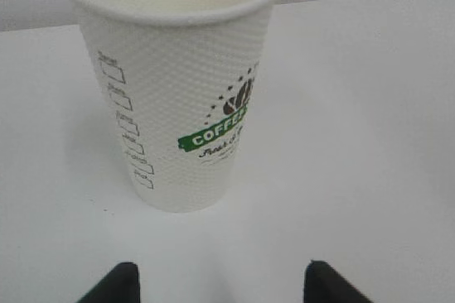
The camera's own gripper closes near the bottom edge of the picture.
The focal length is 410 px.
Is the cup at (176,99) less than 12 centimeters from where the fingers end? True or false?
True.
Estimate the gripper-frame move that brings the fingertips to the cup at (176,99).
Left 1.7 centimeters, up 4.8 centimeters and forward 5.4 centimeters.
